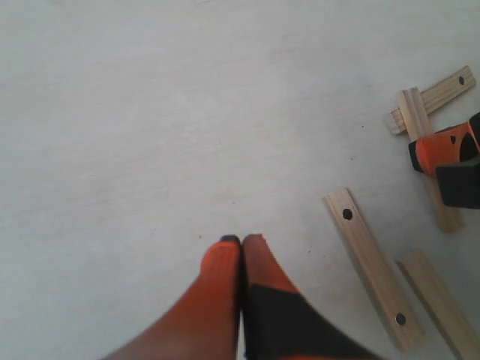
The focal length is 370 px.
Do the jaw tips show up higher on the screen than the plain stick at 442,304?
yes
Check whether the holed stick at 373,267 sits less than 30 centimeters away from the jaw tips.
yes
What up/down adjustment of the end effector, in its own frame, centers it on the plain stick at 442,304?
11.1 centimeters down
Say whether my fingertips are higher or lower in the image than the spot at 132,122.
lower
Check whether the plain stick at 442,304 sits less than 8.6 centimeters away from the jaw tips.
no
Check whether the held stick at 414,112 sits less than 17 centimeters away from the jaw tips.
no
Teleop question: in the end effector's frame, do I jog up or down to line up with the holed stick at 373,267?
down
